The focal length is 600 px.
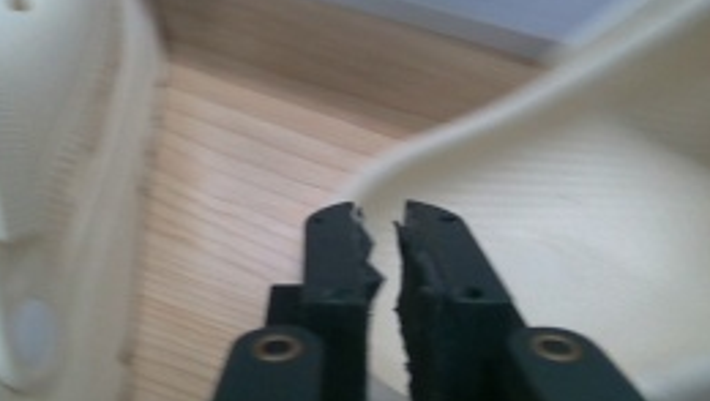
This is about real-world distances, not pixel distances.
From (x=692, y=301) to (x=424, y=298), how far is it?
0.133 meters

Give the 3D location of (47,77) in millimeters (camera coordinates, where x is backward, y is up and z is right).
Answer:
(-164, 35, -87)

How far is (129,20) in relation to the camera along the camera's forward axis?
21.7 centimetres

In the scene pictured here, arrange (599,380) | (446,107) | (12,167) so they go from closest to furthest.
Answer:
(599,380), (12,167), (446,107)

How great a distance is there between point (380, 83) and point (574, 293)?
102 mm

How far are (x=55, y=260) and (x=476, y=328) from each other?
0.116 m

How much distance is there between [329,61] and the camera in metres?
0.234

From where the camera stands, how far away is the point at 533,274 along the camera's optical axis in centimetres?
18.8

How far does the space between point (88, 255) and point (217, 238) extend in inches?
1.86

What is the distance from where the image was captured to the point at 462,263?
0.091 m

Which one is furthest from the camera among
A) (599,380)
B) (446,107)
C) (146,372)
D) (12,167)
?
(446,107)

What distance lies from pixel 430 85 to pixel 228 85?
7.8cm

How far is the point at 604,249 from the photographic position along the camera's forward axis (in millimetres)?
191

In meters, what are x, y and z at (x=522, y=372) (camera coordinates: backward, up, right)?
(-0.070, -0.020, 0.020)

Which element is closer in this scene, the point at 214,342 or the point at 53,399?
the point at 53,399

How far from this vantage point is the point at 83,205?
0.548ft

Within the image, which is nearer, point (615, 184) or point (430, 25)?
point (615, 184)

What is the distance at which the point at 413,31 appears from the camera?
0.237m

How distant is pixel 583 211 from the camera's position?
0.195m

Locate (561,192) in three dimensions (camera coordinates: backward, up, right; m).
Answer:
(-0.196, 0.003, 0.067)

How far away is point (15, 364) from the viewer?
0.128m

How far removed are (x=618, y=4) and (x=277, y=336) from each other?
20.3 cm

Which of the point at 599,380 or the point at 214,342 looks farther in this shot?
the point at 214,342
